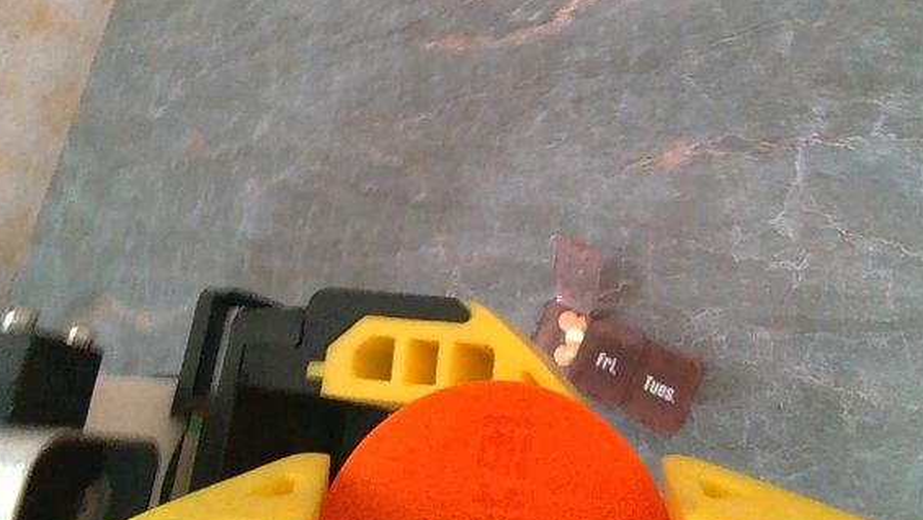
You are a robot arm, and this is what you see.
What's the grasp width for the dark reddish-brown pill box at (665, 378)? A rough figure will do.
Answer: The real width of the dark reddish-brown pill box at (665, 378) is roughly 3 centimetres.
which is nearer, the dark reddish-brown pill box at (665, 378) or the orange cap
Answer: Looking at the dark reddish-brown pill box at (665, 378) and the orange cap, the camera sits closer to the orange cap.
